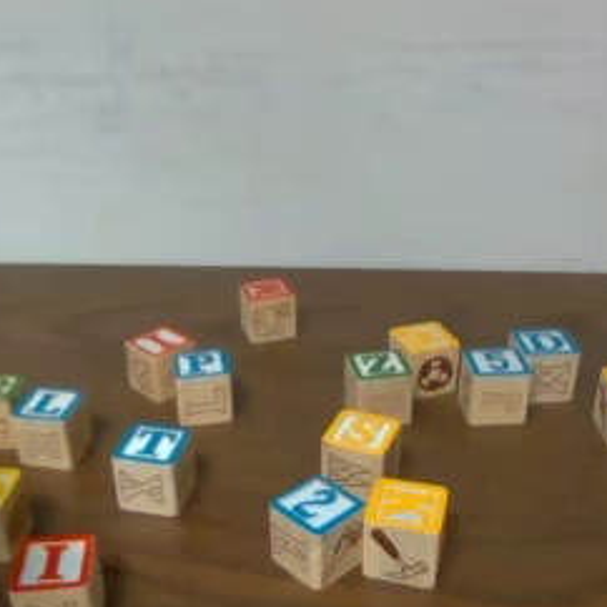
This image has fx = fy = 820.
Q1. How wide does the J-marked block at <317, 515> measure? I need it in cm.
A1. About 3.7 cm

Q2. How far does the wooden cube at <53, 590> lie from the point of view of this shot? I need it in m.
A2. About 0.299 m

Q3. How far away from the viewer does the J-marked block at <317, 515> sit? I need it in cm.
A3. About 32.4 cm

